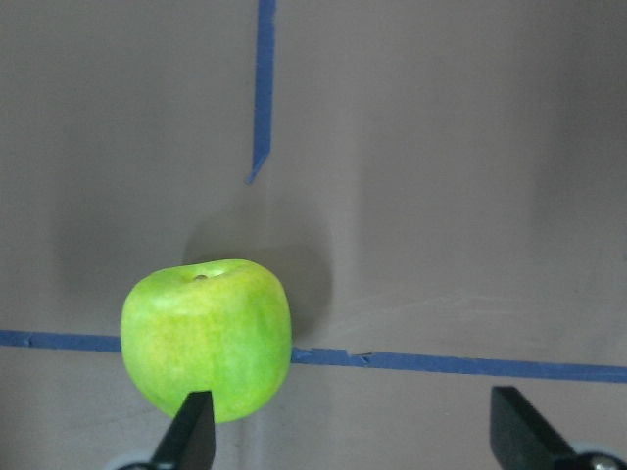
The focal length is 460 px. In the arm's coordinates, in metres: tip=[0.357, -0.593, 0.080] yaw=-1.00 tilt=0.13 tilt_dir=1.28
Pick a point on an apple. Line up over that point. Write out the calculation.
Apple: pixel (208, 338)
Where the gripper would land: (352, 340)
Error right in the image ≈ -0.062 m
Error up in the image ≈ 0.013 m
Image right, in the arm's axes = (cos(yaw), sin(yaw)) = (cos(-1.00), sin(-1.00)) = (0.540, -0.841)
Image up, in the arm's axes = (-sin(yaw), cos(yaw)) = (0.841, 0.540)
Move = error right * image right + error up * image up = -0.062 * (0.540, -0.841) + 0.013 * (0.841, 0.540) = (-0.023, 0.059) m
Goal = tip + move = (0.357, -0.593) + (-0.023, 0.059) = (0.334, -0.534) m
Distance to move = sqrt((-0.023)^2 + 0.059^2) = 0.063 m
Lined up already (within 0.02 m)? 0.063 >= 0.02, so no
